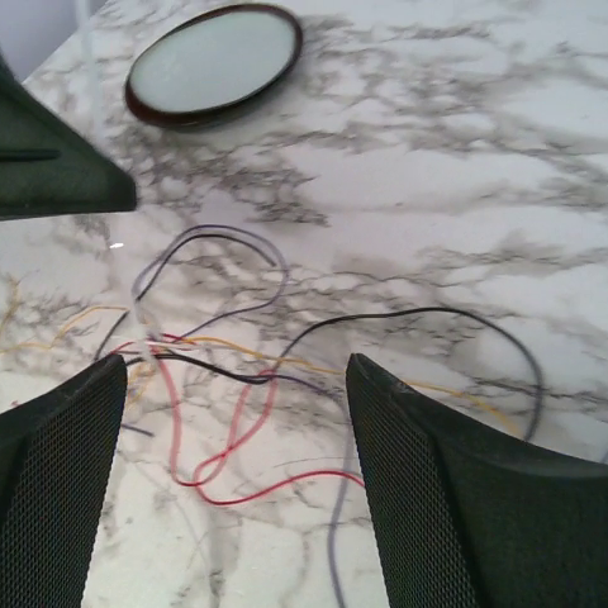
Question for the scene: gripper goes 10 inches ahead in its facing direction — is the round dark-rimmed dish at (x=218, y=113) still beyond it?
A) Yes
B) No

A

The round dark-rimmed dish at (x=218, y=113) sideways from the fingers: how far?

20 millimeters left

